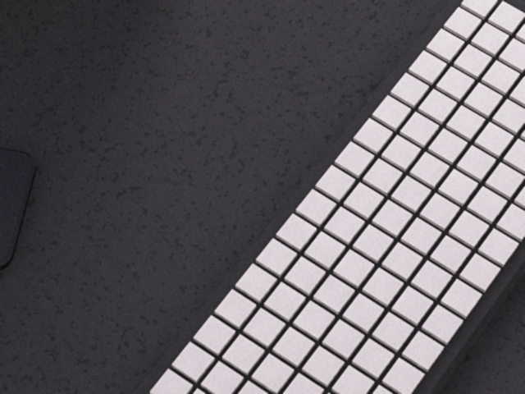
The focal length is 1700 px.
Input: In the actual world, the spot at (28,193) is how far from the spot at (473,258), in cm? A rough figure will do. Leave out the unit.
Output: 25
Input: Next, the distance between the spot at (338,162) and the spot at (513,266). I need it in cm. A rough figure will do. Leave out the unit.
Output: 11
Input: What's the range from the camera to the spot at (513,266), in cm? A rough figure will do. Leave out the unit.
Output: 93
Input: Measure the straight-line distance from the spot at (289,277) to the spot at (327,14). I need it in cm. A rough figure will do. Leave out the unit.
Output: 19
Input: Please tell me the depth of the spot at (18,195) as seen from the camera. I need it in cm. A rough figure will do. Leave out the unit.
Output: 95
Input: Where along the depth axis is the spot at (28,193), counting from the camera, in cm? A rough figure will do. Leave out the unit.
Output: 95
